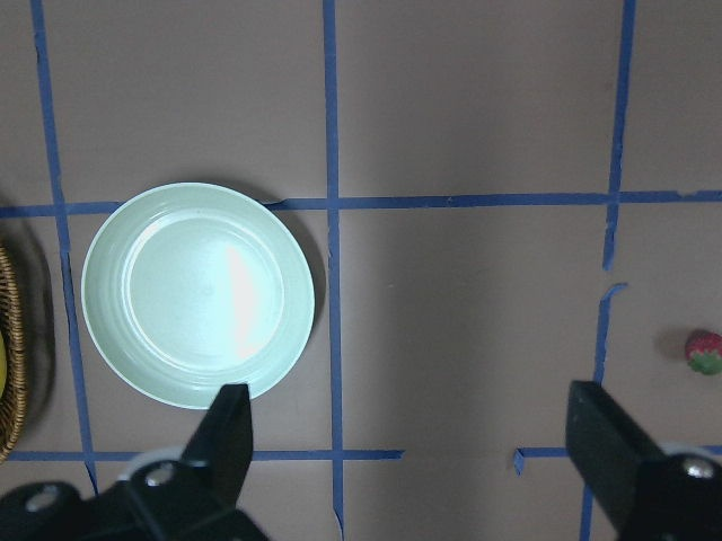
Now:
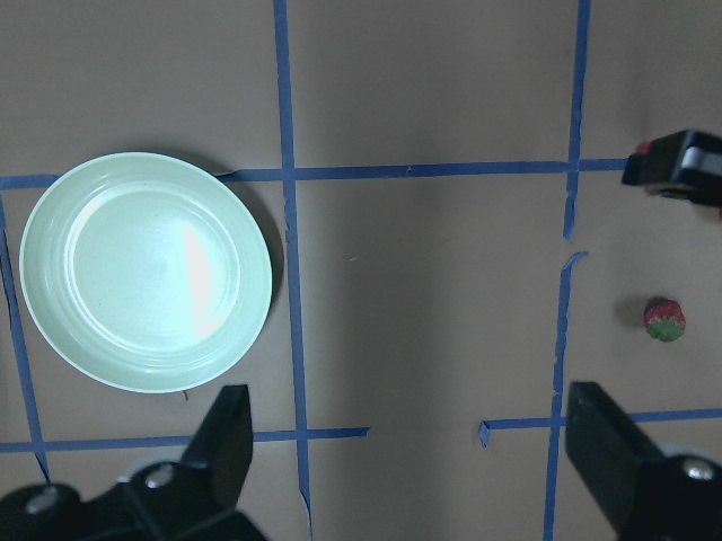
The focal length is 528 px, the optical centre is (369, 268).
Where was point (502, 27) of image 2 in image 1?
[543, 64]
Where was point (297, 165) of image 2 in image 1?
[341, 194]
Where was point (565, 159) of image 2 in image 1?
[605, 191]
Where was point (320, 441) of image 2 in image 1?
[355, 461]
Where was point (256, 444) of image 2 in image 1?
[292, 462]
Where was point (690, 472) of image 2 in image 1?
on the gripper
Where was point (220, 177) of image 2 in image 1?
[269, 206]
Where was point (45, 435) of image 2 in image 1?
[95, 446]
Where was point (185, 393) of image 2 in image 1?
hidden
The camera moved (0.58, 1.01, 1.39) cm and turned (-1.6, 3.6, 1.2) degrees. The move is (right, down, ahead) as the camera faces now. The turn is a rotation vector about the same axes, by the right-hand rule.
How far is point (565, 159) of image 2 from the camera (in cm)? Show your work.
In image 1: (605, 191)
Lens distortion: small
With the camera's turn undone = (605, 191) rotated by (1.6, -3.6, -1.2) degrees = (565, 174)
Disparity in y = 174 − 159 = 15 px
Pixels from centre = 174 − 268 = -94 px
Depth = (focal length × move down − pixels from centre × move ahead) ÷ disparity = (528 × 1.01 − (-94) × 1.39) ÷ 15 = (533.28 − (-130.66)) ÷ 15 = 663.94 ÷ 15 = 44.3 cm
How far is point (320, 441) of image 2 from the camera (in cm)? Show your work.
In image 1: (355, 461)
Lens distortion: small
With the camera's turn undone = (355, 461) rotated by (1.6, -3.6, -1.2) degrees = (326, 446)
Disparity in x = 326 − 320 = 6 px, too small to triangulate
Estimated depth ≈ 49.0 cm
